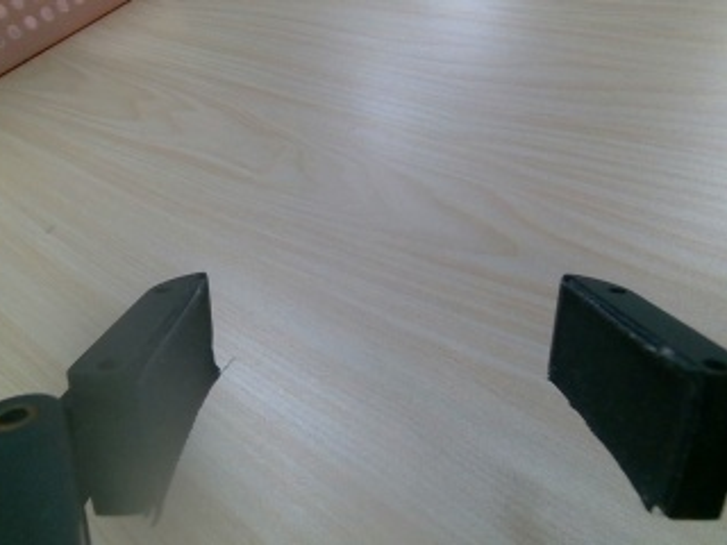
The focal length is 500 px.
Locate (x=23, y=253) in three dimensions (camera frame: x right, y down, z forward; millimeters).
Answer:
(-167, -9, 233)

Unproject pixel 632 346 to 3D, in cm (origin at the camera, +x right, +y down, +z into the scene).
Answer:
(4.0, 1.1, 7.6)

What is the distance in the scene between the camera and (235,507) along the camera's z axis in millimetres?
146

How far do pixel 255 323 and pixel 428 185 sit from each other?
0.322ft

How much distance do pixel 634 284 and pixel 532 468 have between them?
7.7 centimetres

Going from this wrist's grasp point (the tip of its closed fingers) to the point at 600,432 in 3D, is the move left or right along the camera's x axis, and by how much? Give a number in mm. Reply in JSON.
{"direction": "right", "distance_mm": 38}

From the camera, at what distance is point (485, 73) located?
10.73 inches

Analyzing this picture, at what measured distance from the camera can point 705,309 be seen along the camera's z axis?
0.167 meters

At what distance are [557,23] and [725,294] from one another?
0.647 feet

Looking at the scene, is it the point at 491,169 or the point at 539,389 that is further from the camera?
the point at 491,169

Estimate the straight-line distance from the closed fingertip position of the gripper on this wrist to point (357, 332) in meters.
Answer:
0.069

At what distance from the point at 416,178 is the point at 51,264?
176 mm

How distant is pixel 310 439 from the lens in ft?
0.514

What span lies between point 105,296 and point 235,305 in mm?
61

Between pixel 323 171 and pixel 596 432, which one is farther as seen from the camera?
pixel 323 171

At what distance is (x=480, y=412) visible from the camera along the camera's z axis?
0.155 m

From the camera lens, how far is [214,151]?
26.3 cm

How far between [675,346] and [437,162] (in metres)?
0.172

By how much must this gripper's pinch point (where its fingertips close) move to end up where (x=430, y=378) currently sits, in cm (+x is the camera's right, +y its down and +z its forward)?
(1.9, 2.9, 5.2)

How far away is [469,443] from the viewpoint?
15.0cm

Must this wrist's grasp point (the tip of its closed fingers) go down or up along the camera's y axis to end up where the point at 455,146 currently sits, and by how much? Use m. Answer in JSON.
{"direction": "up", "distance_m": 0.066}

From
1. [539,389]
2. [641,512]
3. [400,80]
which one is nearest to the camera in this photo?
[641,512]

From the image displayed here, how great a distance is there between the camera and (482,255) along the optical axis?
194 millimetres

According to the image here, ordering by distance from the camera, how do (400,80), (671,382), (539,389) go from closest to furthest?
(671,382), (539,389), (400,80)

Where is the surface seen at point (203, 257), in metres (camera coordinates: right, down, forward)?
(-0.071, -0.007, 0.214)

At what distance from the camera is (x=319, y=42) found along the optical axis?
1.058 feet

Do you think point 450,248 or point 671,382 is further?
point 450,248
